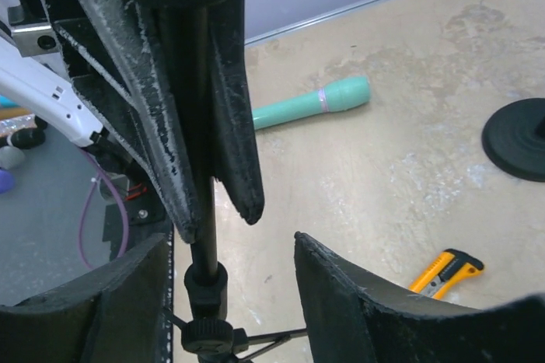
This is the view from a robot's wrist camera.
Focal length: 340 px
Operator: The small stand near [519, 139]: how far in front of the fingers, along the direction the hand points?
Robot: approx. 22.4 cm
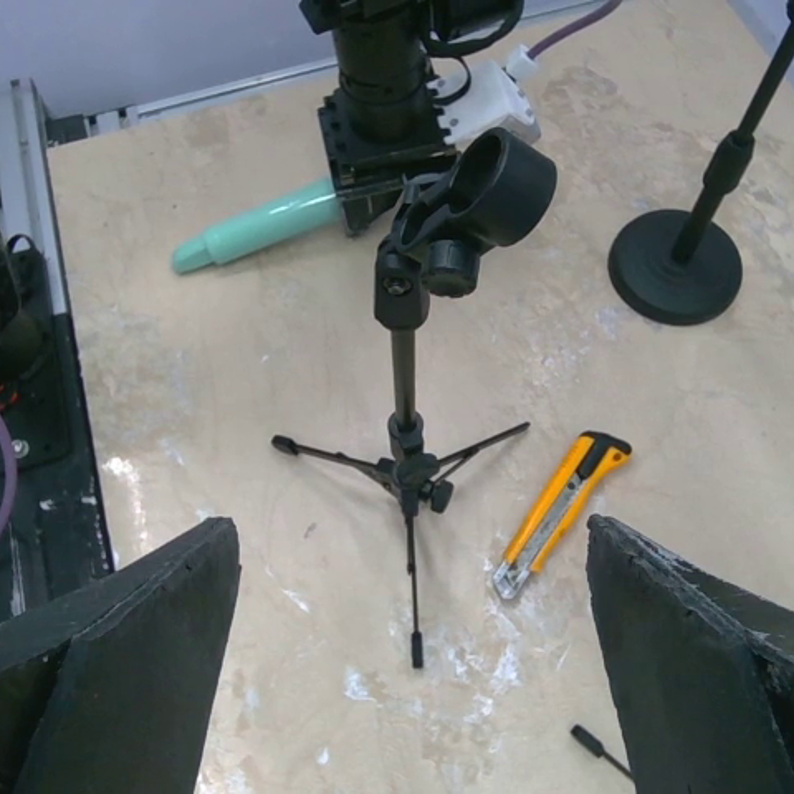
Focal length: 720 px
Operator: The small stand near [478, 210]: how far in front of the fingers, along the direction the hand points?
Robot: approx. 9.6 cm
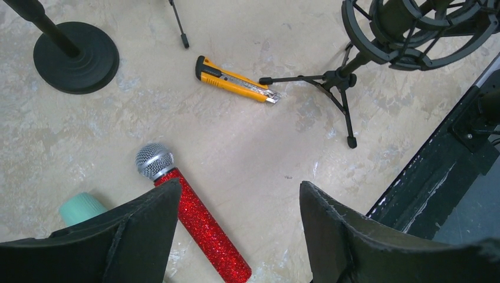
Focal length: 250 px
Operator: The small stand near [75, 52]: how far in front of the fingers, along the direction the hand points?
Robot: approx. 25.5 cm
